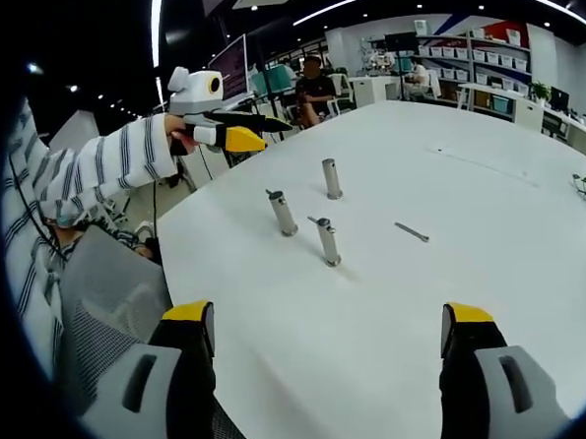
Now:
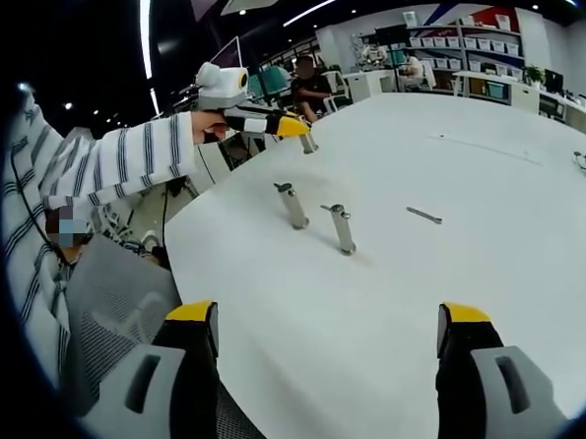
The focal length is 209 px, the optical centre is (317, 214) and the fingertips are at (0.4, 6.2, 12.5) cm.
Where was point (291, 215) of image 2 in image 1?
[280, 222]
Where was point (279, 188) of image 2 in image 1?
[270, 195]
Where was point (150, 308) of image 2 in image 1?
[139, 299]
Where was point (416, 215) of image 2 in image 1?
[404, 232]
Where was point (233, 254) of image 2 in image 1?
[223, 257]
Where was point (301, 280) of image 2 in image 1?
[287, 288]
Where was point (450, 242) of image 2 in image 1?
[438, 260]
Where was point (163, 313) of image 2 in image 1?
[157, 309]
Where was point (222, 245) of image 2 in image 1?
[212, 247]
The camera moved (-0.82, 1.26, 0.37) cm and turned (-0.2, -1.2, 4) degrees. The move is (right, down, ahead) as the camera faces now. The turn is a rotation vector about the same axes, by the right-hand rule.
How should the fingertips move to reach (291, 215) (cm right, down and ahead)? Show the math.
Same point in image 1: (280, 222)
Lens distortion: small
With the camera's turn undone = (280, 222) rotated by (0.2, 1.2, -4) degrees = (285, 224)
Parallax in y = 224 - 215 = 9 px, too small to triangulate
Depth by eye ≈ 28.3 cm
Right of the camera = (x - centre x) × depth / focal length = (291 - 317) × 28.3 / 209 = -3.5 cm
Down from the camera = (y - centre y) × depth / focal length = (215 - 214) × 28.3 / 209 = 0.1 cm
Offset = (right, down, depth) - fingertips = (-3.5, 0.1, 28.3) - (0.4, 6.2, 12.5) = (-3.9, -6.1, 15.8) cm
Between the fingers? no
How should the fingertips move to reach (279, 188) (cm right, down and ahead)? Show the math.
Same point in image 1: (270, 195)
Lens distortion: small
With the camera's turn undone = (270, 195) rotated by (0.2, 1.2, -4) degrees = (273, 198)
Parallax in y = 198 - 188 = 10 px
Pixels from centre = 198 - 214 = -16 px
Depth = (focal length × move down - pixels from centre × move ahead) / parallax = (209 × 1.26 - (-16) × 0.37) / 10 = (263.34 - (-5.92)) / 10 = 269.26 / 10 = 26.9 cm
Right of the camera = (x - centre x) × depth / focal length = (279 - 317) × 26.9 / 209 = -4.9 cm
Down from the camera = (y - centre y) × depth / focal length = (188 - 214) × 26.9 / 209 = -3.3 cm
Offset = (right, down, depth) - fingertips = (-4.9, -3.3, 26.9) - (0.4, 6.2, 12.5) = (-5.3, -9.5, 14.4) cm
Between the fingers? no
